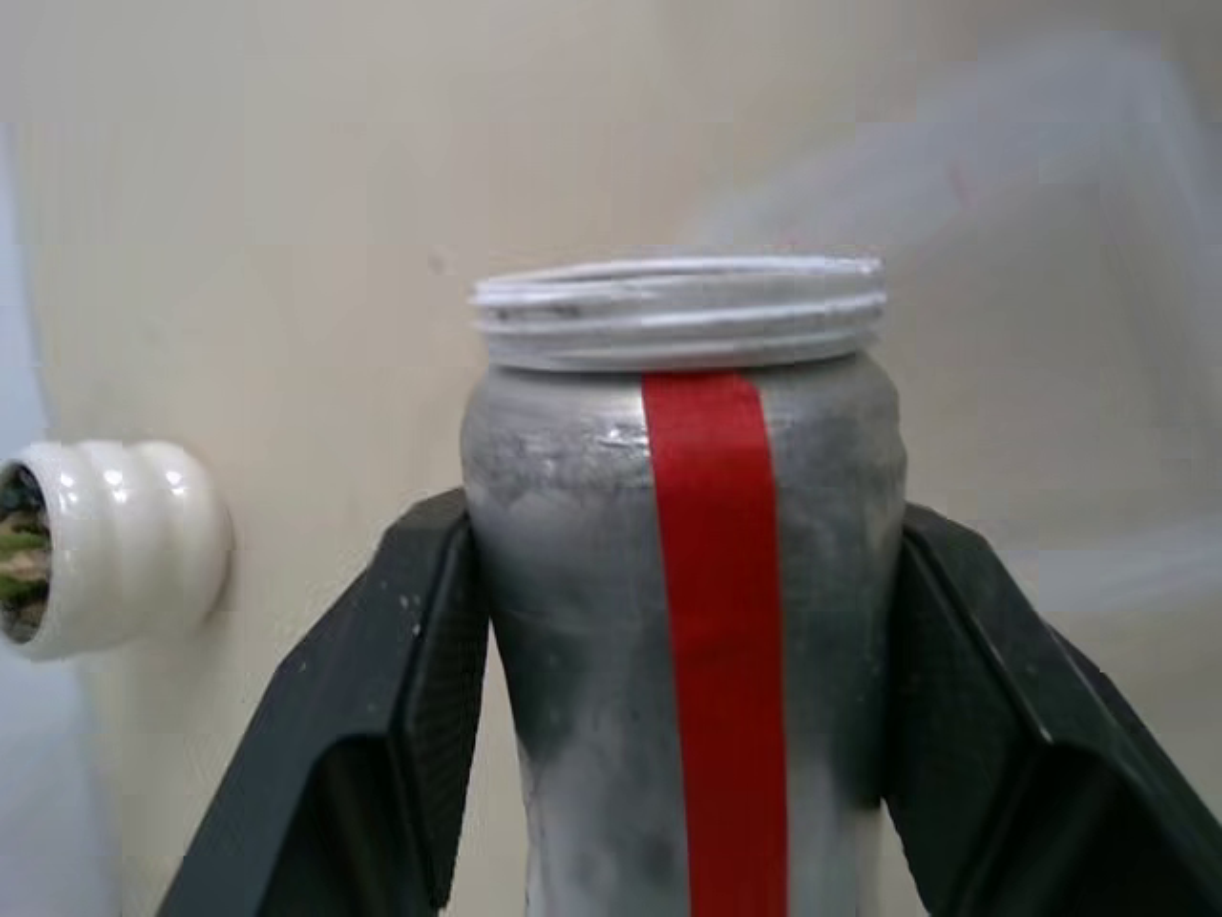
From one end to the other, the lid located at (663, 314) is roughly 3.9cm.
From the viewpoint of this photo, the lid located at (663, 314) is 6.6cm away.
